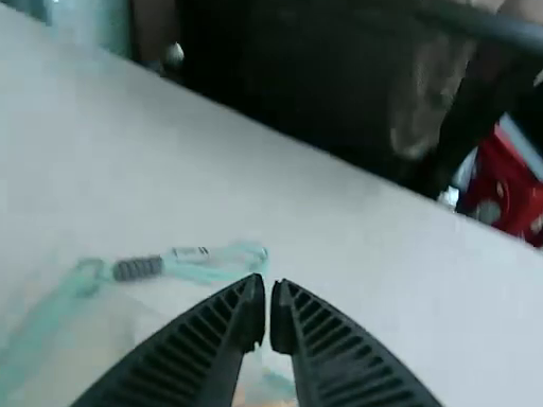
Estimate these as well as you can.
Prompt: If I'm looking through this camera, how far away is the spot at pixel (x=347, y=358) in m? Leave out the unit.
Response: 0.099

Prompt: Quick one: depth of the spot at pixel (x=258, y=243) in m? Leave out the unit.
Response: 0.447

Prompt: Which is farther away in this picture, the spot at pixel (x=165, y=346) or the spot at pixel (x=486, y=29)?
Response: spot at pixel (x=486, y=29)

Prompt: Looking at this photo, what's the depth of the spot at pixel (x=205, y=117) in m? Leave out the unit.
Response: 0.546

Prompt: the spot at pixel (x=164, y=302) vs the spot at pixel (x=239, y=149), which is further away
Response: spot at pixel (x=239, y=149)

